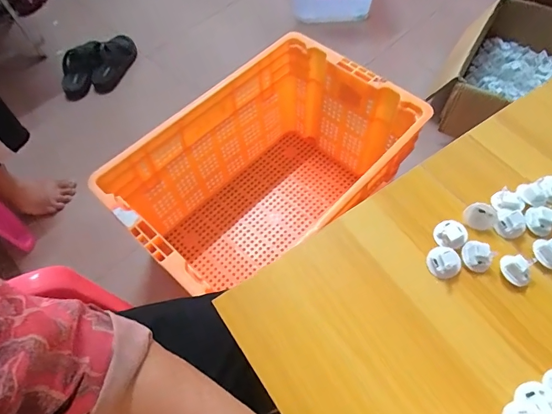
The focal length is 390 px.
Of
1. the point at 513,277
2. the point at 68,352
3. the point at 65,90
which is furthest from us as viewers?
the point at 65,90

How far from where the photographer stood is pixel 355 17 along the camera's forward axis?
1.426 metres

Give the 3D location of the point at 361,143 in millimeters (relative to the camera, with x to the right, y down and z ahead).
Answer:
(215, -160, 981)

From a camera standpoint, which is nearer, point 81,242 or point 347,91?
point 347,91

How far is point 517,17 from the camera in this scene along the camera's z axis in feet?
4.001

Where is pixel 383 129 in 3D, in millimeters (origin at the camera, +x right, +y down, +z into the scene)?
(246, -178, 894)

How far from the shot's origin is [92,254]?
1037 mm

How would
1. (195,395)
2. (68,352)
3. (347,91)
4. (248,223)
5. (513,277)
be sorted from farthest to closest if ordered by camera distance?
(248,223)
(347,91)
(513,277)
(195,395)
(68,352)

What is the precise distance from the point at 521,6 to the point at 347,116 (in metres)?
0.739

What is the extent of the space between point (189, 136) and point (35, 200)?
49.8 centimetres

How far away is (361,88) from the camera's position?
848mm

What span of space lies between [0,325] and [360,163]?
2.978ft

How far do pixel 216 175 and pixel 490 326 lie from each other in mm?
793

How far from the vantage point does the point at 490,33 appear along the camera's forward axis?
4.128ft

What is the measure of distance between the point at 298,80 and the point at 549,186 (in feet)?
2.345

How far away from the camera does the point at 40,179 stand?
1.037 metres

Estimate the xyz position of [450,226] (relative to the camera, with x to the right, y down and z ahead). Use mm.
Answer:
(188, 21, 420)

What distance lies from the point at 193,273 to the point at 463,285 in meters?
0.413

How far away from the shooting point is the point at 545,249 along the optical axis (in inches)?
15.73

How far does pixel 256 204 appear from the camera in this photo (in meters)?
1.051

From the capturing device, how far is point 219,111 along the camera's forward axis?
884mm

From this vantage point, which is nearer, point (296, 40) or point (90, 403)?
point (90, 403)

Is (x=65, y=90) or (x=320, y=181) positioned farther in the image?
(x=65, y=90)
